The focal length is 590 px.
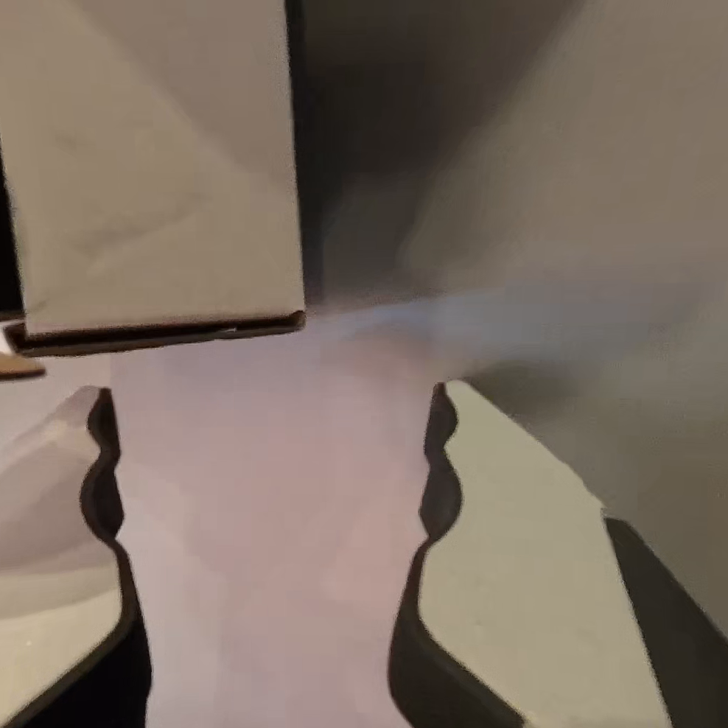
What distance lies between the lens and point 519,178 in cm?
13.8

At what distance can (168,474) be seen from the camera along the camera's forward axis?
20.1 centimetres

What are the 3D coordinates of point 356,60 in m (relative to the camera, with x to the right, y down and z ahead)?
(-0.004, -0.071, 0.154)

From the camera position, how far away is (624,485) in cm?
13.2

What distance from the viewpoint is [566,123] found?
0.437ft

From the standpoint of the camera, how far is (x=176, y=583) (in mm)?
205

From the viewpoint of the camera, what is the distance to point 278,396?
0.175 metres

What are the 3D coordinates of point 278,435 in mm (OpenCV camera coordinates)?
(-27, 23, 175)

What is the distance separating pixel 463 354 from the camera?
0.480 ft

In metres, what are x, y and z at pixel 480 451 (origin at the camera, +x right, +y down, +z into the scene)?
(0.019, 0.016, 0.105)

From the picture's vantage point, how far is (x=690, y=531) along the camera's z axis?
0.127 meters

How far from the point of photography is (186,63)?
0.096m
